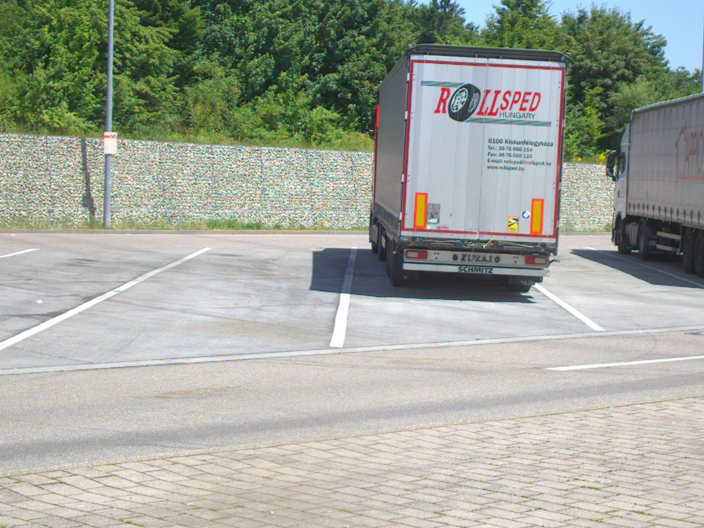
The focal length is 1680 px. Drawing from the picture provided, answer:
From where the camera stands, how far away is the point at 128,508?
7.81 m

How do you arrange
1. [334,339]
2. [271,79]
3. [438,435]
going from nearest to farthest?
[438,435] → [334,339] → [271,79]

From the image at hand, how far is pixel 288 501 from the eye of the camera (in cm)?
812

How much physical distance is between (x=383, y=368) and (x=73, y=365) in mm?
3045

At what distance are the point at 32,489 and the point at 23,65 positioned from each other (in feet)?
147

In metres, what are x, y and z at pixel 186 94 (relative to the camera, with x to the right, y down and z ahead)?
(-5.29, -5.38, 53.62)

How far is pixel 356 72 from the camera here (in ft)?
195

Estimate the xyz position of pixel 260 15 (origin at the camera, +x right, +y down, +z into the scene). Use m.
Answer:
(-3.11, -8.38, 56.90)

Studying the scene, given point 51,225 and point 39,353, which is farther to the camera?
point 51,225

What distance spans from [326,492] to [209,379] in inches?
272

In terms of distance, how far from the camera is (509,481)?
879 centimetres

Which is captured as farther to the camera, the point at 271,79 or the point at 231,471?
the point at 271,79

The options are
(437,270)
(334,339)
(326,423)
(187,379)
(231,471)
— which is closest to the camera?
(231,471)

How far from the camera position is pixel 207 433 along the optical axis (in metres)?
11.3

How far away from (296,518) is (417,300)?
60.5ft

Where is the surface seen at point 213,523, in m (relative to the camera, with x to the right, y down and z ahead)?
(-0.62, 1.15, 7.48)

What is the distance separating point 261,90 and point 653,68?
2182 cm

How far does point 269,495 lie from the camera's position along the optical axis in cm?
820

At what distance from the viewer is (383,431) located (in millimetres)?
11389

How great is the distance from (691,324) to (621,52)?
47.7 meters

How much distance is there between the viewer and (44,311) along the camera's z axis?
21901mm

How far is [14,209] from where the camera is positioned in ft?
152

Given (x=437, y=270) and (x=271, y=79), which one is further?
(x=271, y=79)
